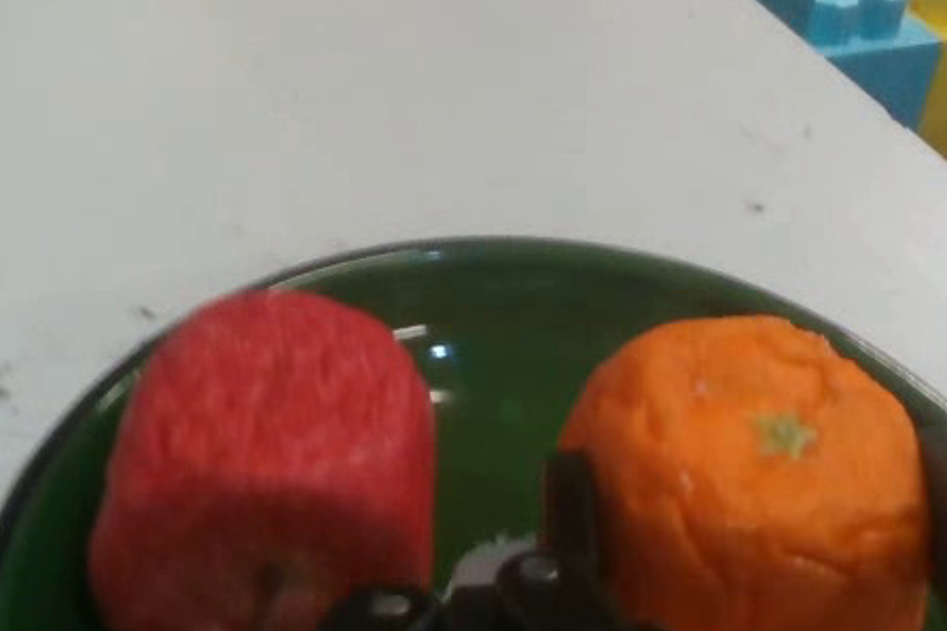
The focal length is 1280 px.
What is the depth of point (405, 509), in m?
0.250
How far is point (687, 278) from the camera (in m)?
0.348
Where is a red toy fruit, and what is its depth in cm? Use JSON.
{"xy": [265, 471], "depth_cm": 23.4}
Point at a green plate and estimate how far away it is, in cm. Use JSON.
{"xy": [498, 322], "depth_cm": 34.7}
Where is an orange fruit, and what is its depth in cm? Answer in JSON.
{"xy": [751, 492], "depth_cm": 16.5}
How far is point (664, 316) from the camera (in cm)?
34.7
